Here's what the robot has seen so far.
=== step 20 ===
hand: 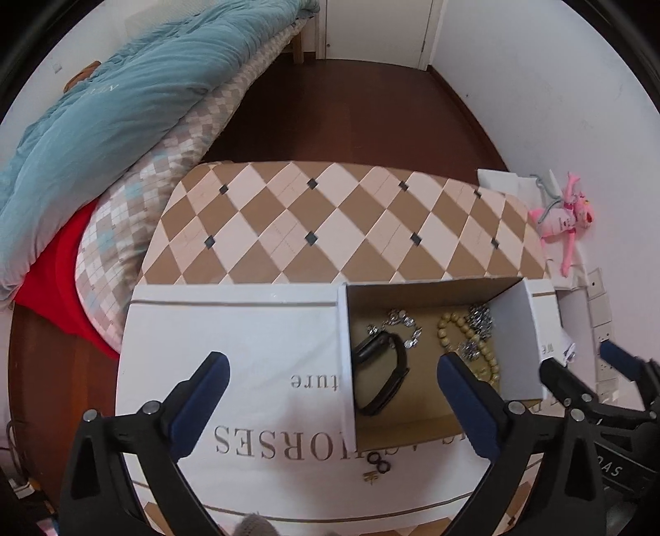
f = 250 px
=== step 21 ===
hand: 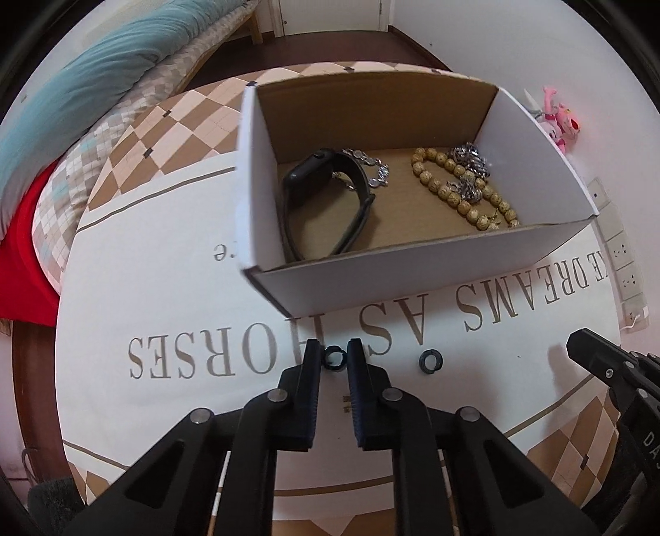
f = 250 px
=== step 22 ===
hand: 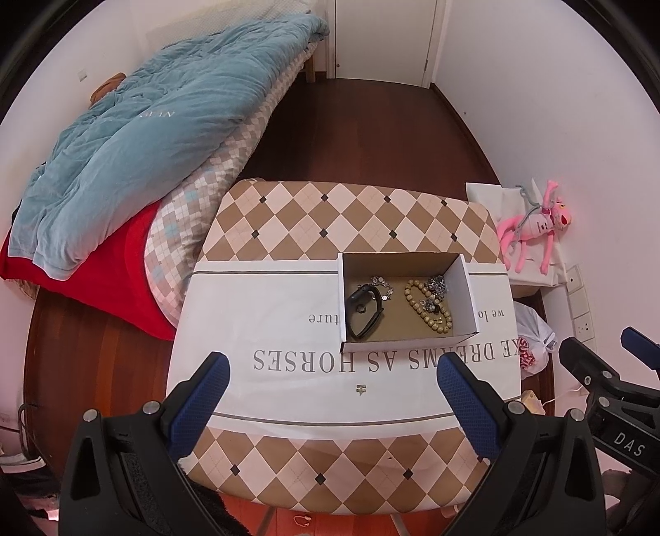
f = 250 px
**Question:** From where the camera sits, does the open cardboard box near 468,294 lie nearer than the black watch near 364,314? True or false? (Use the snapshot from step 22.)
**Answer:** true

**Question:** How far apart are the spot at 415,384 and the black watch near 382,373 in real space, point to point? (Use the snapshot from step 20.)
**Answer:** 1.4 inches

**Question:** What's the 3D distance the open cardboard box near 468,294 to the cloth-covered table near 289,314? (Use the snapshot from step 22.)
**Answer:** 10.2 inches

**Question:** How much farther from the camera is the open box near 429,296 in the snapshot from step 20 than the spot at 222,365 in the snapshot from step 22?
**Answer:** 4.5 inches

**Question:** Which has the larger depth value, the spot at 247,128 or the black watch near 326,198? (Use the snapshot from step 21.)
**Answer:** the black watch near 326,198

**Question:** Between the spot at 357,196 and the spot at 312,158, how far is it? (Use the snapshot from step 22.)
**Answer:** 34.0 inches

